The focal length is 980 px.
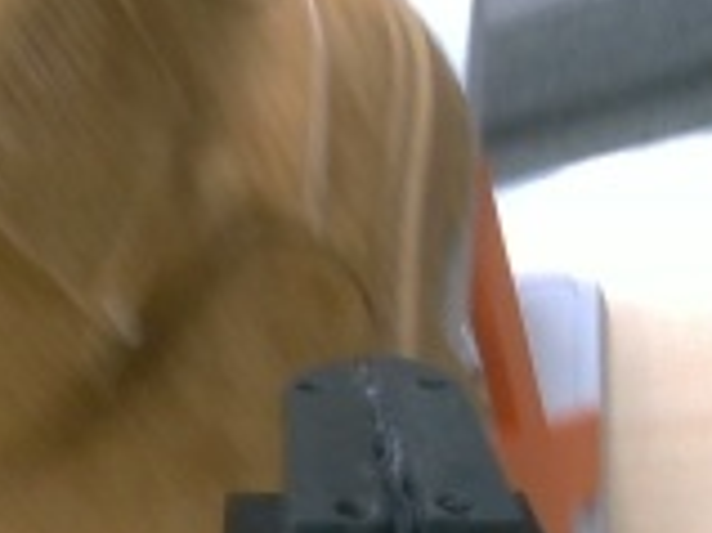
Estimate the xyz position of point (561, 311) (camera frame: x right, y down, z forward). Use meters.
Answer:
(0.087, 0.020, 0.422)

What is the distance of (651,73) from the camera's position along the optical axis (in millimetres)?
1427

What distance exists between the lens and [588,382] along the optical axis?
39.5cm

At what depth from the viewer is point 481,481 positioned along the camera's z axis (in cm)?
8.3

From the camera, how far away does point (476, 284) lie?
0.272m

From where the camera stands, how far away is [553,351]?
0.411 m

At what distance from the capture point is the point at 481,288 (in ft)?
0.896

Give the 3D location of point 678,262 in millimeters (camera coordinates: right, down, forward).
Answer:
(137, -1, 430)

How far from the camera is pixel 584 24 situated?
1558mm

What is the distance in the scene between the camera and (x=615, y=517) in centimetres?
36.8

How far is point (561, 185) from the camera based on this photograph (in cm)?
49.0
